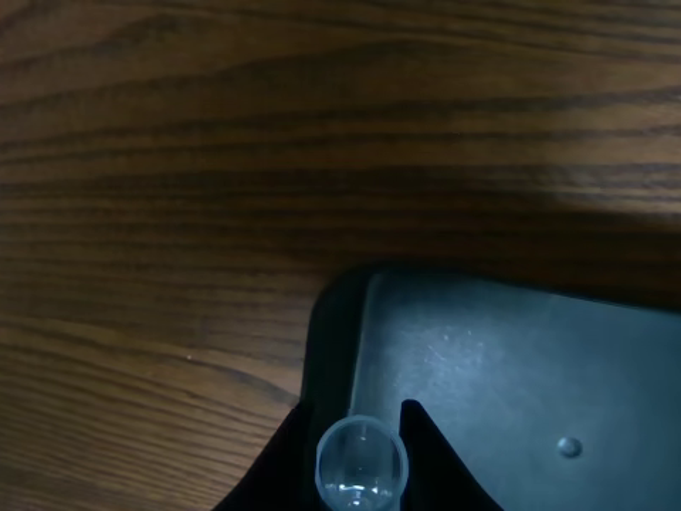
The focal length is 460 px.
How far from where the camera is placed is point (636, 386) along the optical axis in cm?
15.0

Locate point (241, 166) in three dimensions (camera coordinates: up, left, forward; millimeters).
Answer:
(32, 35, 167)

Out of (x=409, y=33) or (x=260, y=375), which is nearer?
(x=409, y=33)

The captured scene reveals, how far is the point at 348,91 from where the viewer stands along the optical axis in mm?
157

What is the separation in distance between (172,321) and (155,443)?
0.056 m

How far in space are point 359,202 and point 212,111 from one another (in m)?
0.062

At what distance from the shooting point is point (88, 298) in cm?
18.9

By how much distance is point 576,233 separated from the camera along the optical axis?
0.151 meters

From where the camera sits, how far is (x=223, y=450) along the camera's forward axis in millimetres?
191

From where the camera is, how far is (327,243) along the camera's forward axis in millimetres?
167

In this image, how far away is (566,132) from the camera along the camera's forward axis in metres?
0.146

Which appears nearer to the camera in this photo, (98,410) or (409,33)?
(409,33)

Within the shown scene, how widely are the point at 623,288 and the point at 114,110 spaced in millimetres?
193

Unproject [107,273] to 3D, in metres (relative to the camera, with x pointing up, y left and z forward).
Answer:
(-0.007, 0.092, 0.185)

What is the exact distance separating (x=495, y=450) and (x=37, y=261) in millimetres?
193

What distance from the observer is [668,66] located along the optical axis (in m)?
0.139

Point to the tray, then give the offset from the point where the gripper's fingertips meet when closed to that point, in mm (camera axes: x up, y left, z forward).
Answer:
(524, 371), offset (-4, -59, 59)
